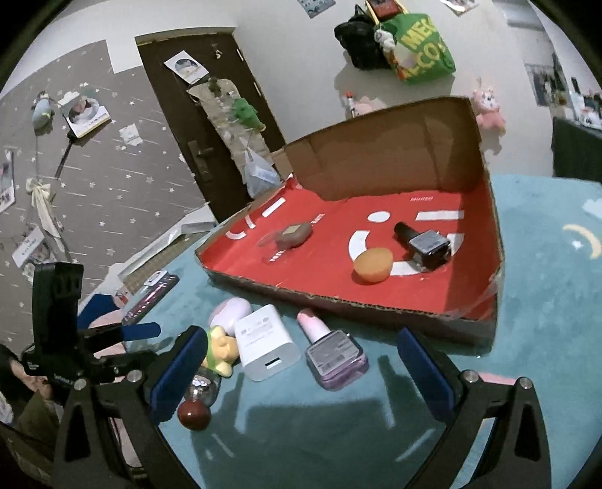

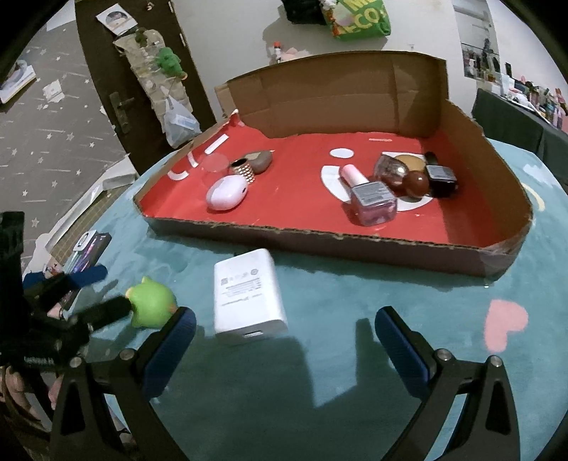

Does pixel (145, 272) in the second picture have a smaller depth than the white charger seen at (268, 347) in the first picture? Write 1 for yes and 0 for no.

0

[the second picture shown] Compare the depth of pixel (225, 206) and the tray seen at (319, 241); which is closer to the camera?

tray seen at (319, 241)

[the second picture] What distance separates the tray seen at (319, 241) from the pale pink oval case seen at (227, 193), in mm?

132

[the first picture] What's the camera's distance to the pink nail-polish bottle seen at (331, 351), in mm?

144

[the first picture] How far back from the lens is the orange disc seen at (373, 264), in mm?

200

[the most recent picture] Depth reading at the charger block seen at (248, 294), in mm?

132

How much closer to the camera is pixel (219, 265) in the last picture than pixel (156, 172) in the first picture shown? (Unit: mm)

743

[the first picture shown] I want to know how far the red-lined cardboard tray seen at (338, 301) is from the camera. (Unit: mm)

146

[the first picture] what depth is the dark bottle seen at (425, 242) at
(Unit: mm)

186

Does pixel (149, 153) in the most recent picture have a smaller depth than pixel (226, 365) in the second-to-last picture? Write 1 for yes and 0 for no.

0

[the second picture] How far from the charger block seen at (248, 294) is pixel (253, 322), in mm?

19

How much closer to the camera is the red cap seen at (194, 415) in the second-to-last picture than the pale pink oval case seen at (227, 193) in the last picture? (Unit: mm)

90

